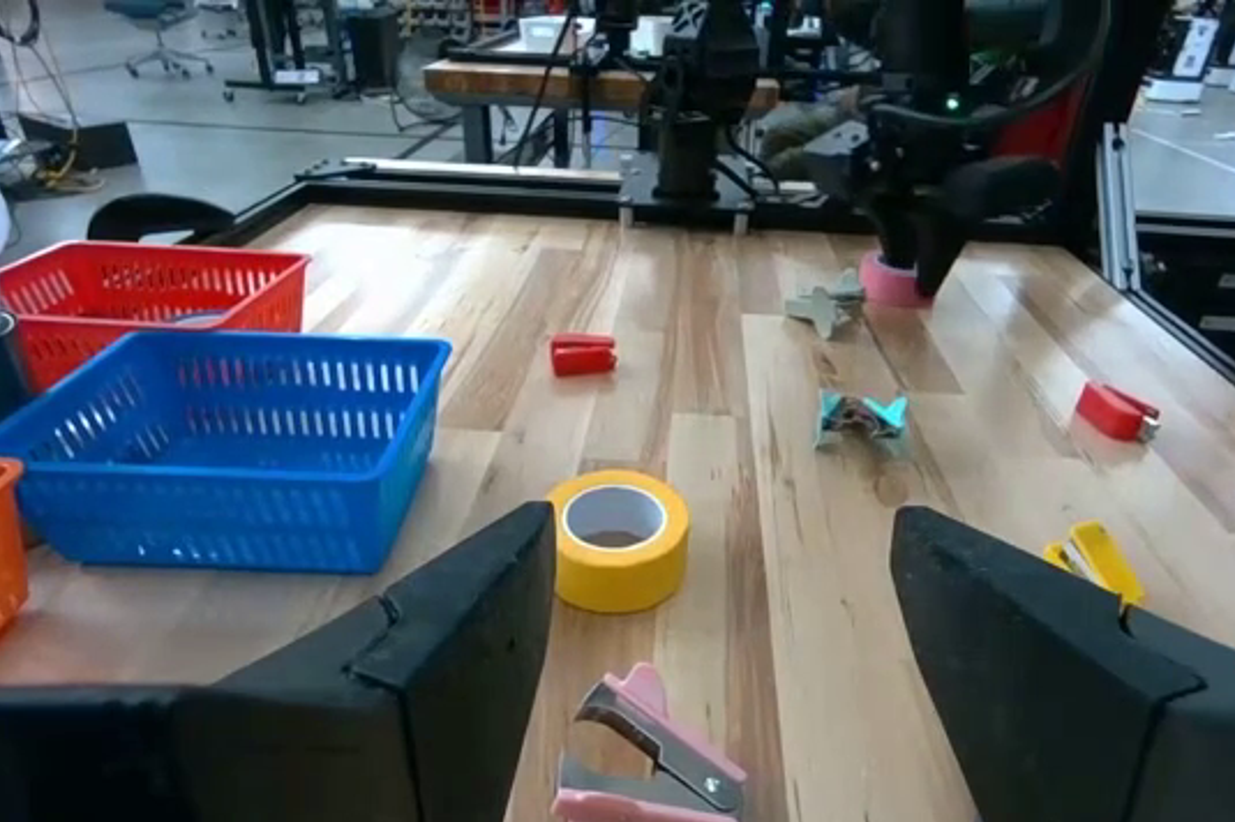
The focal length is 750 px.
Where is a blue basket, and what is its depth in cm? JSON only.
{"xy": [222, 451], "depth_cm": 37.0}
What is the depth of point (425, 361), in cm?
35.9
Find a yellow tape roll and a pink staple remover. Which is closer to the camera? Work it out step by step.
Yellow tape roll: at (622, 516), depth ≈ 32.0 cm
Pink staple remover: at (689, 797), depth ≈ 22.0 cm
Compare the depths: 22.0 < 32.0
Answer: pink staple remover
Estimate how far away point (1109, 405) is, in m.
0.425
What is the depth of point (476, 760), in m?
0.075
